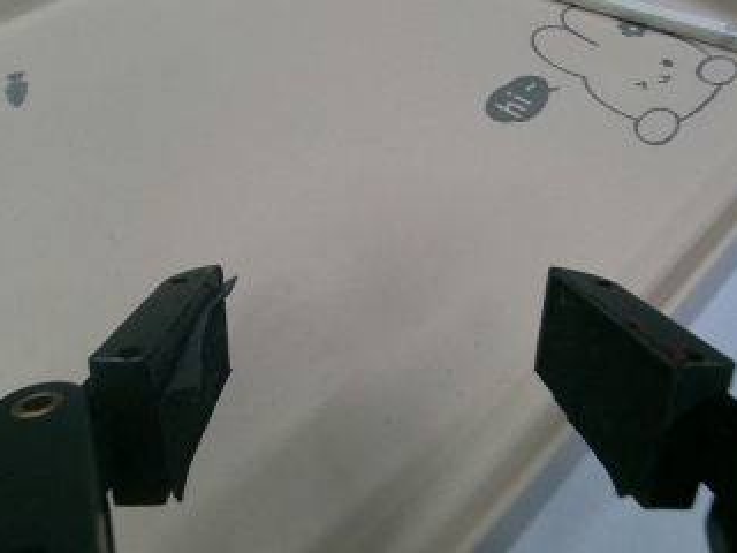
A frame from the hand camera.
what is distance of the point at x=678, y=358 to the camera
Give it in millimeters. 69
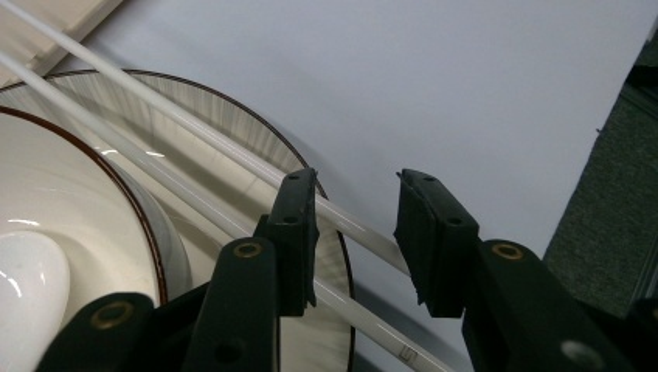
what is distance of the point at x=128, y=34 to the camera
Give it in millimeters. 171
